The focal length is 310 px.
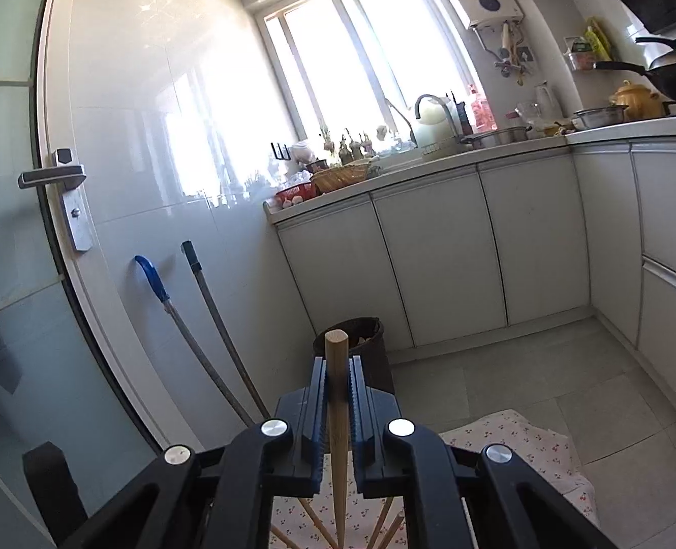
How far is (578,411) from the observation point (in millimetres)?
671

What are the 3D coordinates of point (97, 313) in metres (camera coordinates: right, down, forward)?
(-0.361, 0.053, 0.366)

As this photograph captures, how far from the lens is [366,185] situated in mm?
1093

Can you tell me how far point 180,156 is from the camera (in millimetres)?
784

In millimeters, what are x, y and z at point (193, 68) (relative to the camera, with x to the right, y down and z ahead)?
(-525, -765, 878)

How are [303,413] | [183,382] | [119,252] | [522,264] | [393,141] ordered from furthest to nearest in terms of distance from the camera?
[393,141] → [522,264] → [183,382] → [119,252] → [303,413]

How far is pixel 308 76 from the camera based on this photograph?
1634 millimetres

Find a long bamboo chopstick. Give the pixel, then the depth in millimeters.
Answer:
(336, 412), 110 millimeters

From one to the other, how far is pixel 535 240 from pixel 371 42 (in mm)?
1421

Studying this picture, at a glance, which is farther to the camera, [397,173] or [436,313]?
[436,313]

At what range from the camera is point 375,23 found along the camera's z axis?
141.0cm

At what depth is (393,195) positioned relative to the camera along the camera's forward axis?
1091 millimetres

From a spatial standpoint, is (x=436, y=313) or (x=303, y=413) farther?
(x=436, y=313)

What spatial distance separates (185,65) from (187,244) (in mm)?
750

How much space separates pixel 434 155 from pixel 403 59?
674mm

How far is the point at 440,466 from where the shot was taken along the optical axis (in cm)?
5.9

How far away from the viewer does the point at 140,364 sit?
1.378 feet

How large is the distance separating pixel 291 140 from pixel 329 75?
1.591 ft
